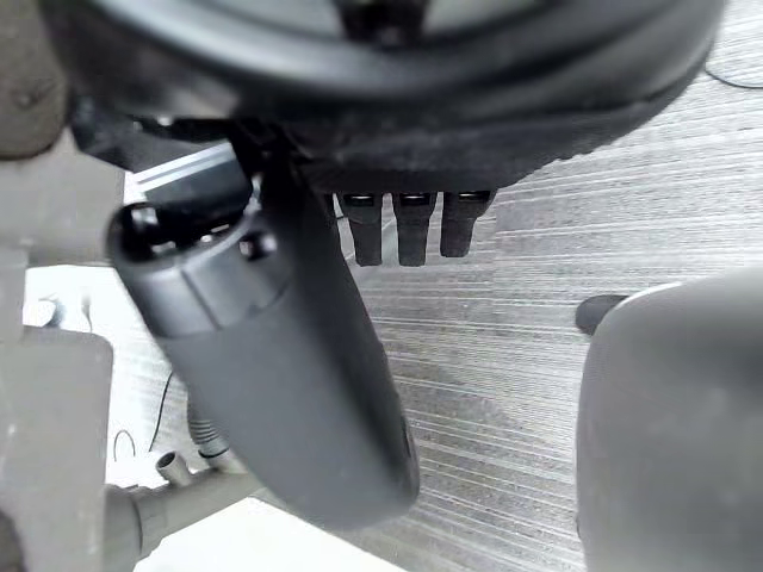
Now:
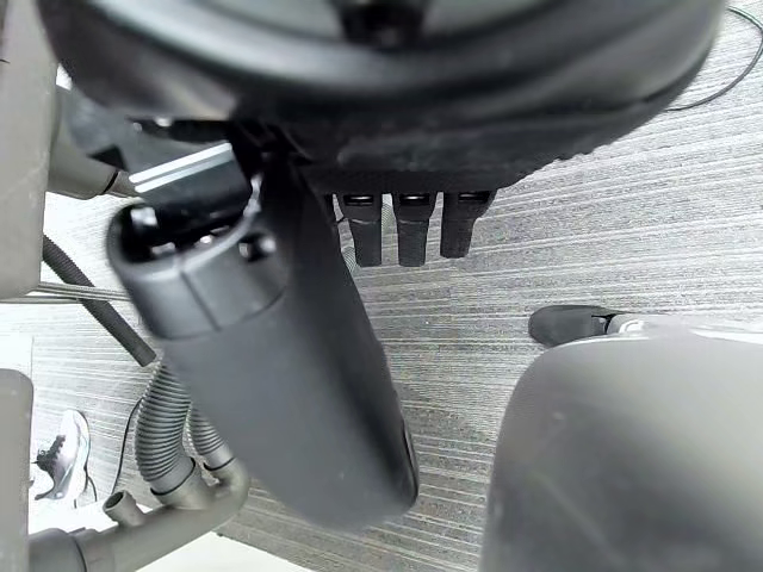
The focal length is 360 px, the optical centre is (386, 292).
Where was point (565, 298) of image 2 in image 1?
[619, 288]
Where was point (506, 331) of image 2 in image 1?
[550, 319]
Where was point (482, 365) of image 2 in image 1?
[521, 352]
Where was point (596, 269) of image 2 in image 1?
[655, 259]
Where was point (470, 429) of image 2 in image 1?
[503, 416]
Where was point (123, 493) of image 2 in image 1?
[174, 454]
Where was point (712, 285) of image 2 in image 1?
out of view
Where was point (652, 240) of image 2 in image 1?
[722, 231]
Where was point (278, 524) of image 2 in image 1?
hidden
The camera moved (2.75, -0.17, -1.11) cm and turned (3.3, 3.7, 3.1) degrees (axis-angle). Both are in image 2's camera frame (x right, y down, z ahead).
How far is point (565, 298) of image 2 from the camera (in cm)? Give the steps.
In image 1: (619, 288)
Lens distortion: small
With the camera's turn undone = (619, 288) rotated by (-3.3, -3.7, -3.1) degrees = (587, 297)
Shift in x = 587 - 565 = 22 px
Pixels from centre = 587 - 386 = 201 px
Depth = (focal length × move right - pixels from centre × move ahead) / shift = (360 × 2.75 - 201 × (-1.11)) / 22 = (990 - (-223.11)) / 22 = 1213.11 / 22 = 55.1 cm
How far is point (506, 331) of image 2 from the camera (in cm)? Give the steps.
In image 1: (550, 319)
Lens distortion: small
With the camera's turn undone = (550, 319) rotated by (-3.3, -3.7, -3.1) degrees = (525, 331)
Shift in x = 525 - 506 = 19 px
Pixels from centre = 525 - 386 = 139 px
Depth = (focal length × move right - pixels from centre × move ahead) / shift = (360 × 2.75 - 139 × (-1.11)) / 19 = (990 - (-154.29)) / 19 = 1144.29 / 19 = 60.2 cm
